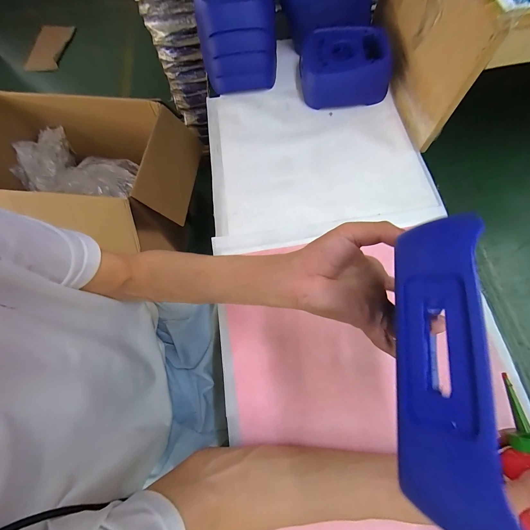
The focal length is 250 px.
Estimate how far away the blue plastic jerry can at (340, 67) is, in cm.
52.7
